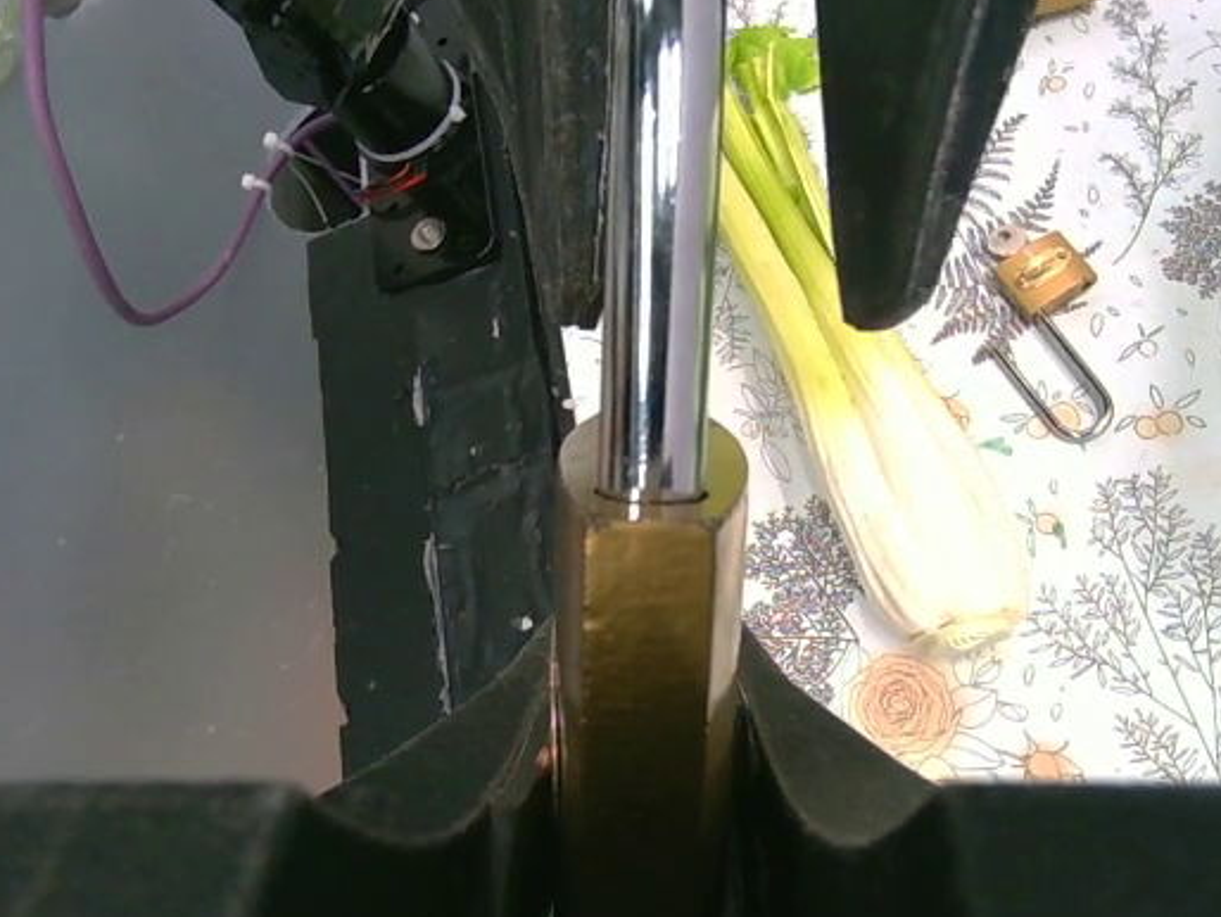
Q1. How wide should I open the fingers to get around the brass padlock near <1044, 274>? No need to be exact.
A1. 3 centimetres.

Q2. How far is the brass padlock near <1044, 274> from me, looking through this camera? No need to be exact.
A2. 37 centimetres.

